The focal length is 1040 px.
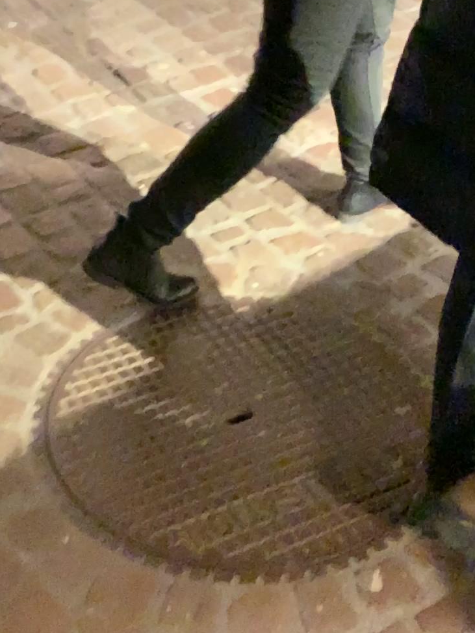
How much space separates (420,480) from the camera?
1.75m

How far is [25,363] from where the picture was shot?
1939 millimetres

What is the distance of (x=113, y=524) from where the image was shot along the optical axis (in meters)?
1.65

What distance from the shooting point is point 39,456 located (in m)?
1.76

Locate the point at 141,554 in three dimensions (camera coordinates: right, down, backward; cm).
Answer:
(-15, 37, -161)

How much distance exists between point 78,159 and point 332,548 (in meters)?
1.30

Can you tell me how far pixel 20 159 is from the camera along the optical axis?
2.52 metres

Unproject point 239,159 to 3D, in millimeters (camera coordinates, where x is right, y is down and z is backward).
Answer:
(3, -283, -1882)

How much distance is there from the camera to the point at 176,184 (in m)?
1.91

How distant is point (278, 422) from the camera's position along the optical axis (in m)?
1.86

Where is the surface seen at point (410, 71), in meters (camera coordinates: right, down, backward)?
(0.19, -0.28, -1.19)

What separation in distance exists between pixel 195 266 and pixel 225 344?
261mm

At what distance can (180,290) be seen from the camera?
2145 mm

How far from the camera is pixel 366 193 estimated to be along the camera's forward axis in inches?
90.2
